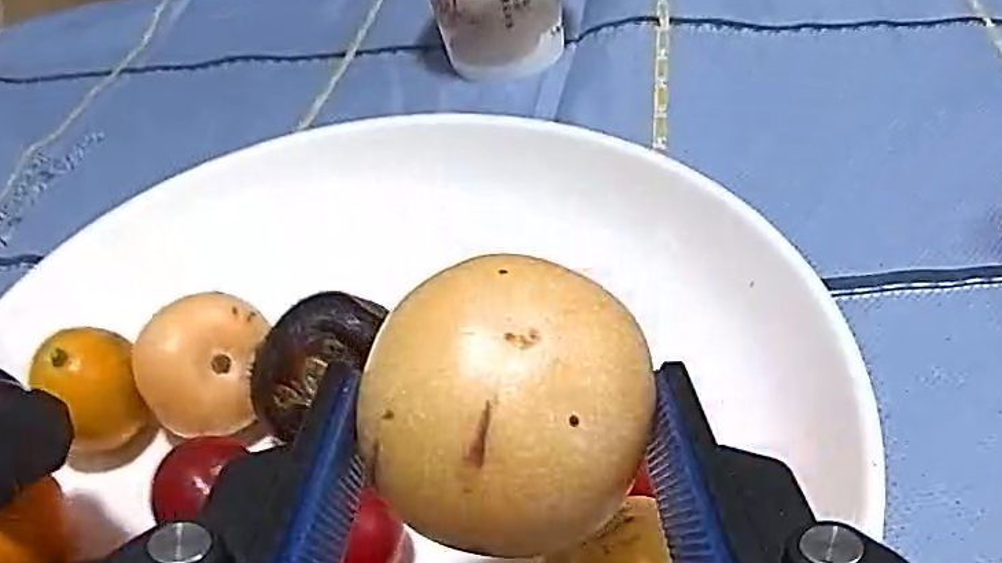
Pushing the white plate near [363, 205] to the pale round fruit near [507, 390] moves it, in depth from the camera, closer
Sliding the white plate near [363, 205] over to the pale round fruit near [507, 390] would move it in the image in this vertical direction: down.
